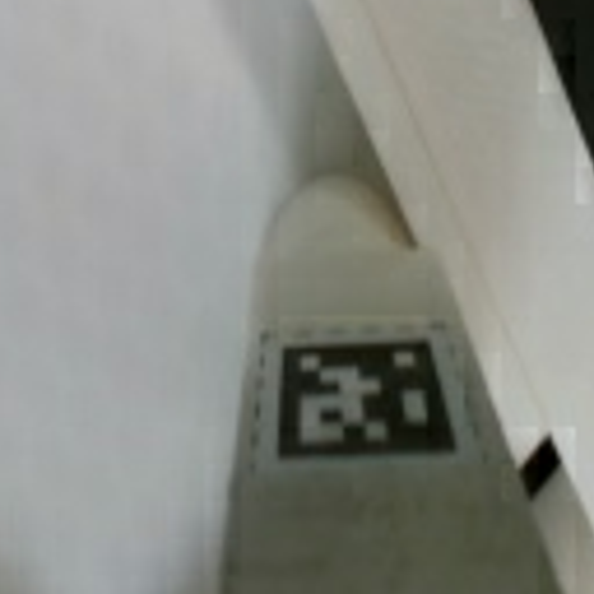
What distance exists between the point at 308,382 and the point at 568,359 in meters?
0.060

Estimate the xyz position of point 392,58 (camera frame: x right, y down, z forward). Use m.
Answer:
(0.015, -0.021, 0.114)

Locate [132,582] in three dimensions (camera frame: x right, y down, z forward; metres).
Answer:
(-0.035, 0.034, 0.158)

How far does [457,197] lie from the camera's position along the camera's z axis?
0.386 ft

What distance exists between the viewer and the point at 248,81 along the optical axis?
14.0cm

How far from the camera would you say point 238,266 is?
14.6cm

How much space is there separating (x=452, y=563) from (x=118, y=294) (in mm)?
99

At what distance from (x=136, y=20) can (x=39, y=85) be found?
0.020 m

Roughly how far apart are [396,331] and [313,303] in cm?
1.2

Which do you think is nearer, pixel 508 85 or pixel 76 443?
pixel 508 85

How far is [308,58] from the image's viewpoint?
0.139m

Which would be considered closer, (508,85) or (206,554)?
(508,85)

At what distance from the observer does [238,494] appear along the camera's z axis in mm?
69

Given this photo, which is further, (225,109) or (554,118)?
(225,109)

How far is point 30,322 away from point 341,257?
7.3 cm

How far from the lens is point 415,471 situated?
0.071 m

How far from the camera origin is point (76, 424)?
152 millimetres

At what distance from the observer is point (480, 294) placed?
12.1 centimetres

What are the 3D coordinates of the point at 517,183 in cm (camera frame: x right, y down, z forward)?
(3.6, -1.0, 11.7)

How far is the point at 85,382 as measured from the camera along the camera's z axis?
0.150m
